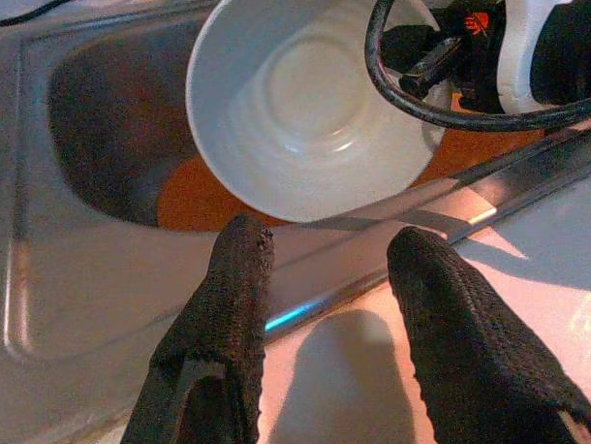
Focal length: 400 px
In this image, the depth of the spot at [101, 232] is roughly 146 millimeters.
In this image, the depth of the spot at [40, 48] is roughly 291 millimeters.
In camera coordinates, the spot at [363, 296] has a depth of 125 millimeters.
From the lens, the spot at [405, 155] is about 204 millimeters away.
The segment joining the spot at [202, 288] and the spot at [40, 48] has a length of 312 millimeters.
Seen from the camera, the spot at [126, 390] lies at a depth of 101 millimeters.
